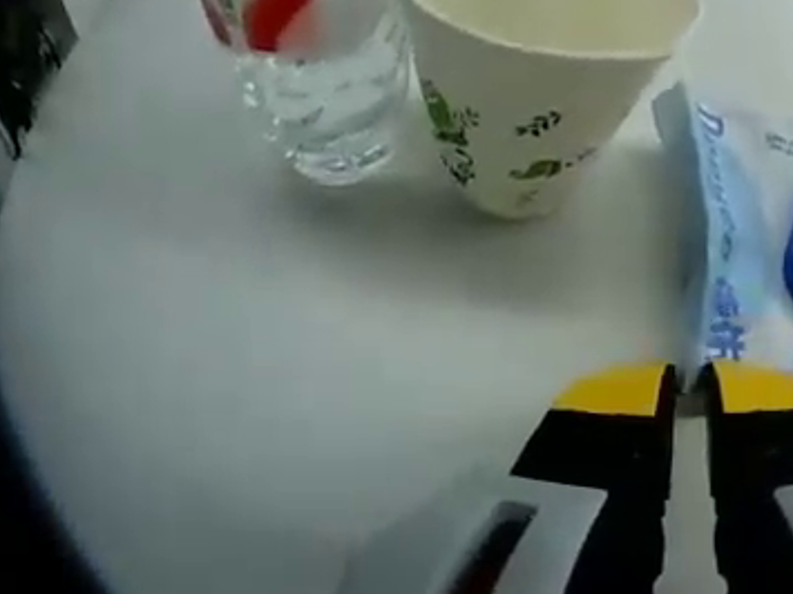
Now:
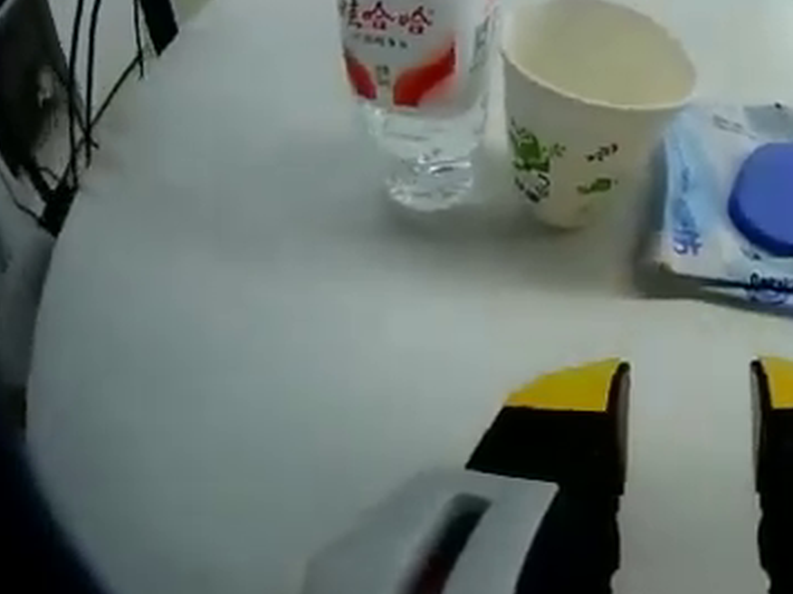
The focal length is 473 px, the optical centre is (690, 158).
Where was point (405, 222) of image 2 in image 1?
[308, 198]
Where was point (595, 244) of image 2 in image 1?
[553, 245]
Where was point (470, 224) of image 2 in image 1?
[382, 208]
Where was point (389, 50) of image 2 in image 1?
out of view
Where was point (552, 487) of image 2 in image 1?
on the gripper
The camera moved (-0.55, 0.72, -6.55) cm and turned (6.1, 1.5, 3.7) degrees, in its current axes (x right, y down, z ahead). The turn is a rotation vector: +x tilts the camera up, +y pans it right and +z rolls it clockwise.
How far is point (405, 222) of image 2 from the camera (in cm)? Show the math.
Match in image 1: (308, 198)
Lens distortion: too large to triangulate
Estimated depth: about 17.7 cm
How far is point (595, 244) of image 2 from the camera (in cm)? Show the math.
Match in image 1: (553, 245)
Lens distortion: small
With the camera's turn undone = (553, 245) rotated by (-6.1, -1.5, -3.7) degrees = (543, 309)
Disparity in y = 309 - 244 = 65 px
Pixels from centre = 309 - 158 = 151 px
Depth = (focal length * move down - pixels from centre * move ahead) / disparity = (473 * 0.72 - 151 * (-6.55)) / 65 = (340.56 - (-989.05)) / 65 = 1329.61 / 65 = 20.5 cm
